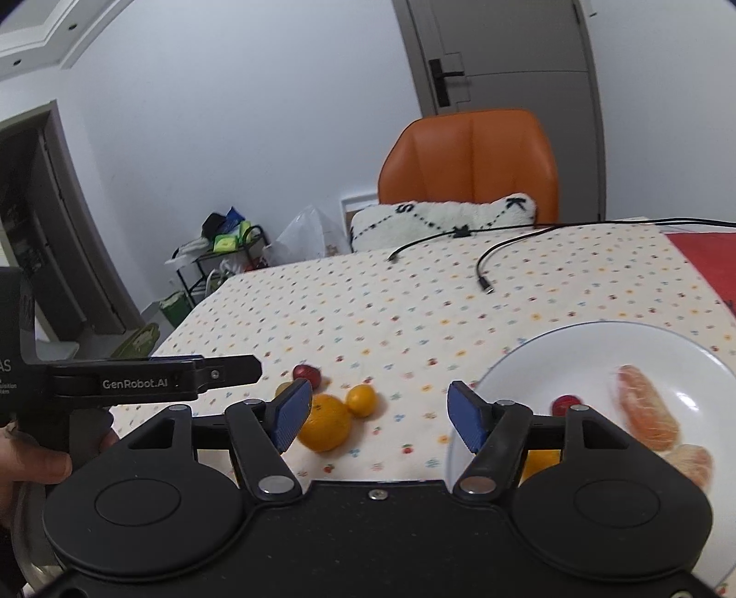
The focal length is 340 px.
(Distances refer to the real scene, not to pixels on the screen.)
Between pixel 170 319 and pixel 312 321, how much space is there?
6.570 ft

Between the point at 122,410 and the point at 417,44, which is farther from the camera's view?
the point at 417,44

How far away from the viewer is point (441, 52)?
122.9cm

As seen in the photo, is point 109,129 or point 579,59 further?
point 109,129

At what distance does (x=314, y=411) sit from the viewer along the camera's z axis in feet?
0.736

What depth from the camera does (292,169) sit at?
1685 millimetres

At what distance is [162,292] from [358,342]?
8.679 feet

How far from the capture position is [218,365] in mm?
195

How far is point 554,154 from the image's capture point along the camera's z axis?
4.554ft

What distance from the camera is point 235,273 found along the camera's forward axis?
5.861 feet

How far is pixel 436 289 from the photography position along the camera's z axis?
382 millimetres

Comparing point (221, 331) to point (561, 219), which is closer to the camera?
point (221, 331)

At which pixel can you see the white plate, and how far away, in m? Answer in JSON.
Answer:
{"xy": [575, 350], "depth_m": 0.214}

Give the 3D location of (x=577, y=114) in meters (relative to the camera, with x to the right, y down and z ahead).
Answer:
(0.942, -0.897, 1.246)

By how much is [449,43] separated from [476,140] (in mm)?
867

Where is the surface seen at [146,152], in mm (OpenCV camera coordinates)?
(-1519, -990, 1715)

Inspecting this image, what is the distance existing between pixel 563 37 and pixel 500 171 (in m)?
1.102

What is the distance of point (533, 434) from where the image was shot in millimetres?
81
